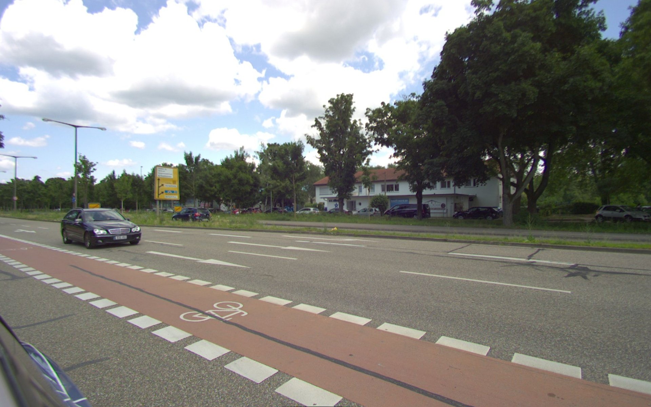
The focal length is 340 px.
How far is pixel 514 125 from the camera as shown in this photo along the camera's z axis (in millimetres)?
21048

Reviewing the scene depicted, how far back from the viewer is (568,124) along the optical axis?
19.0 meters

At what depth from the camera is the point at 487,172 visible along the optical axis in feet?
78.2

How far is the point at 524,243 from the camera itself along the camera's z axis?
439 inches

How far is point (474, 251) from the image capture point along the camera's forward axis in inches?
400

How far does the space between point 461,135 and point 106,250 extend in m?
18.4

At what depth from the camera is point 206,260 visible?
930cm

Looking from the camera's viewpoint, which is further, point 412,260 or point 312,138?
point 312,138

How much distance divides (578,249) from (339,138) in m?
33.0

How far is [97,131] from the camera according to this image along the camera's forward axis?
1485 inches

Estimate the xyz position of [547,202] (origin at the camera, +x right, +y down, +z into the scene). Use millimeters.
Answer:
(32754, 85, 48870)

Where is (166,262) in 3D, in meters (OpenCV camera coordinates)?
(-4.18, 1.57, 9.16)

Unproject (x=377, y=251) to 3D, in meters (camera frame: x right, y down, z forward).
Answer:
(1.75, 1.47, 10.37)

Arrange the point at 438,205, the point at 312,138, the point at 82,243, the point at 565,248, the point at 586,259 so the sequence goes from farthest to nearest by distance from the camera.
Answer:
the point at 438,205, the point at 312,138, the point at 82,243, the point at 565,248, the point at 586,259

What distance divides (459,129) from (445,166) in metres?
5.84

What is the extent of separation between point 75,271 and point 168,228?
15505 millimetres

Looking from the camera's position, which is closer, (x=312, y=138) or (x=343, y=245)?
(x=343, y=245)

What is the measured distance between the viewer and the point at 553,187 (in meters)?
54.8

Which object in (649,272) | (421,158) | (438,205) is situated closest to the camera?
(649,272)

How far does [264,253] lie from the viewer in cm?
1041

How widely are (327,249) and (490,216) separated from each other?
27739mm

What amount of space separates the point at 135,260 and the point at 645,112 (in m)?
25.8

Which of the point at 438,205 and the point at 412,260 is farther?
the point at 438,205
